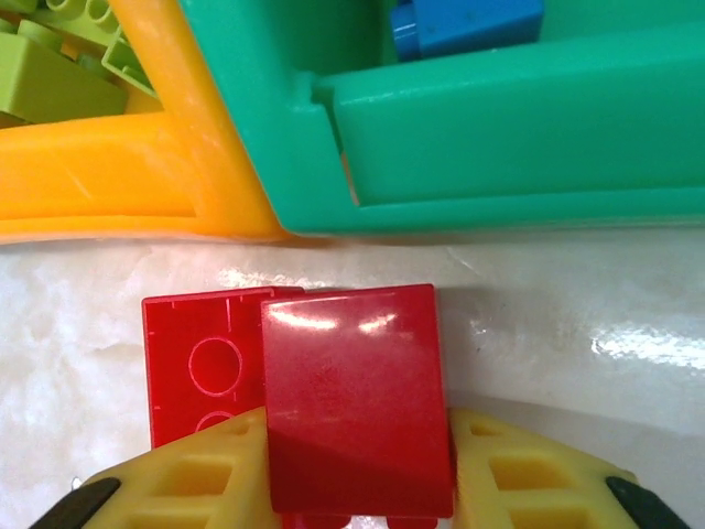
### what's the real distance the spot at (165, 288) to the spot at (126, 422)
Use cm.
Approx. 4.4 centimeters

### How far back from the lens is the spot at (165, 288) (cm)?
Approx. 13.0 centimeters

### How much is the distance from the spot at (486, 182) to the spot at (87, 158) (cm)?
Approx. 7.2 centimeters

